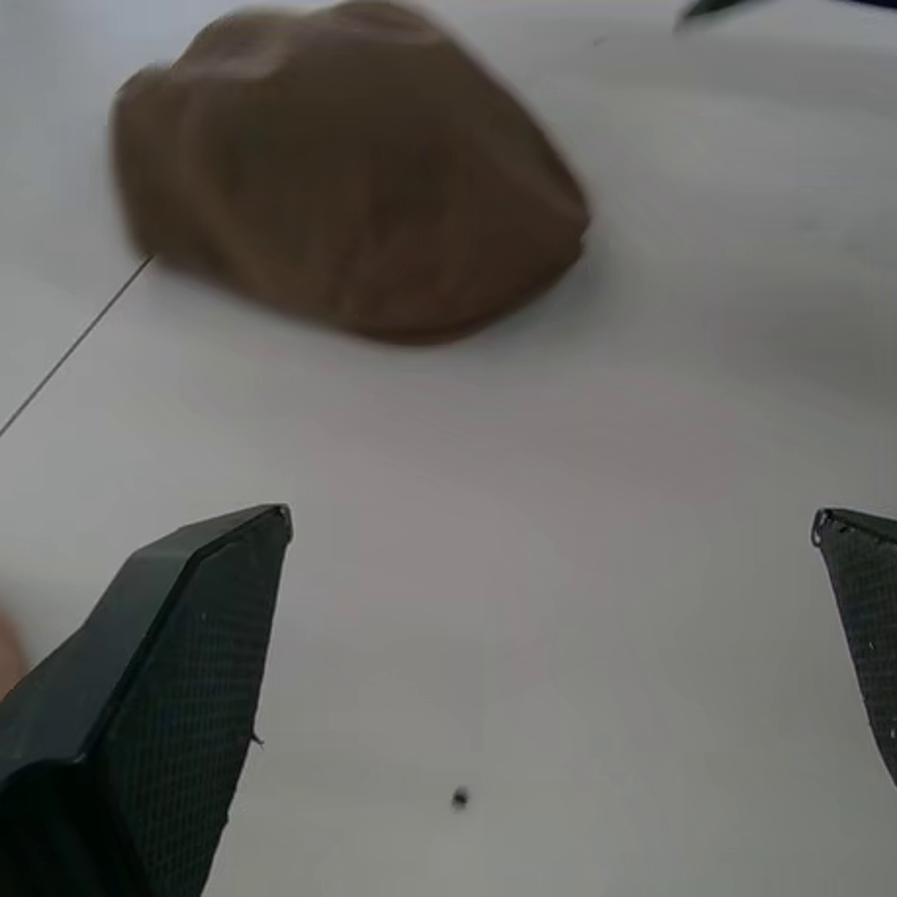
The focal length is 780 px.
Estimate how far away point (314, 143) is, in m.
0.348
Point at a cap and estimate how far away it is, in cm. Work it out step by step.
Location: (349, 165)
Edge pixels: (118, 94), (586, 228)
Size in pixels = √((586 - 118)² + (228 - 94)²) = 487 px
True size ≈ 23.9 cm
Distance = focal length × true size / size in pixels = 780 × 23.9 / 487 = 38.3 cm
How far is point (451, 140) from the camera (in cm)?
35.7
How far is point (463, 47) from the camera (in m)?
0.377
